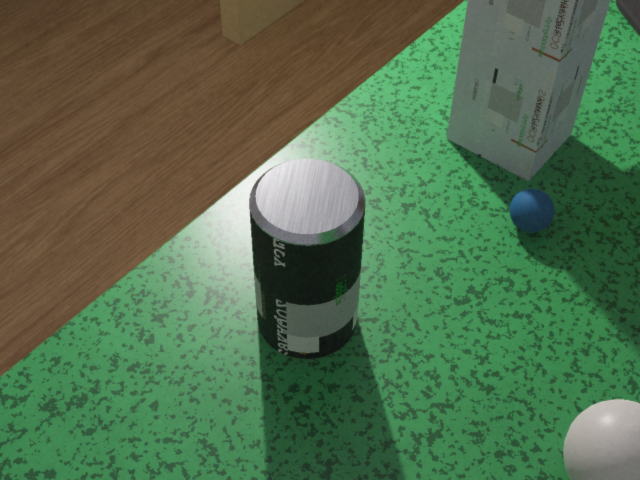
Query: Which one is more in the foreground, the ball at (x=532, y=210) or the can at (x=307, y=256)?
Result: the can
Query: Tell me the distance between the camera and the surface at (x=574, y=277). (Unit: cm)
Result: 64.5 cm
Query: Find out if the surface at (x=487, y=129) is farther than 50 cm from the camera
(Y/N)
Result: Y
Query: distance from camera to the surface at (x=612, y=391) (cm)?
Result: 58.6 cm
